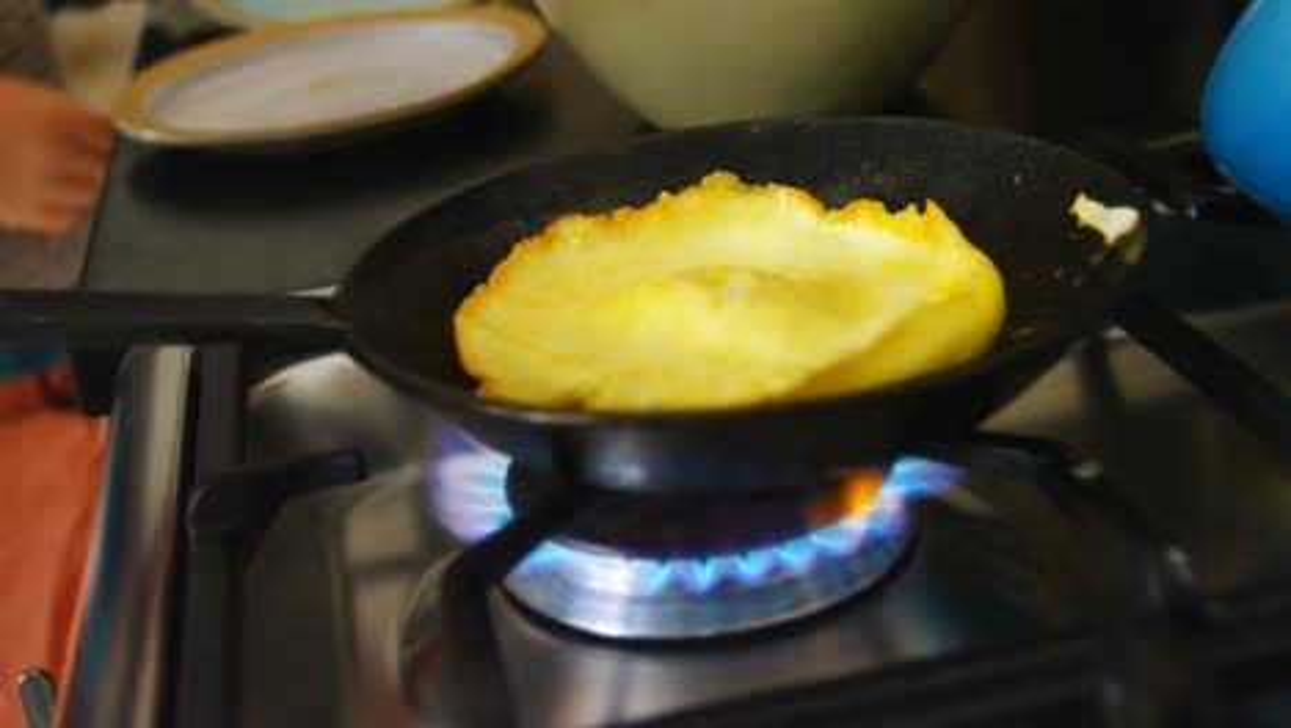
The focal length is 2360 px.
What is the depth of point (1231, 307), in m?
0.88
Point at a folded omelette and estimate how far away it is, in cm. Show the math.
Pixel: (726, 304)
Endpoints: (456, 326), (1002, 282)
Apparent size = √((1002 - 456)² + (326 - 282)²) = 548 px
Real size ≈ 17.3 cm
Depth = focal length × real size / apparent size = 2360 × 17.3 / 548 = 74.5 cm
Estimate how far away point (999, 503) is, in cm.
77.6
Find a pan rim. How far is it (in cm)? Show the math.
Pixel: (748, 409)
Endpoints: (351, 343), (1146, 244)
Apparent size = √((1146 - 351)² + (343 - 244)²) = 801 px
Real size ≈ 22.9 cm
Depth = focal length × real size / apparent size = 2360 × 22.9 / 801 = 67.5 cm
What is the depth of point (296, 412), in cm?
88.1
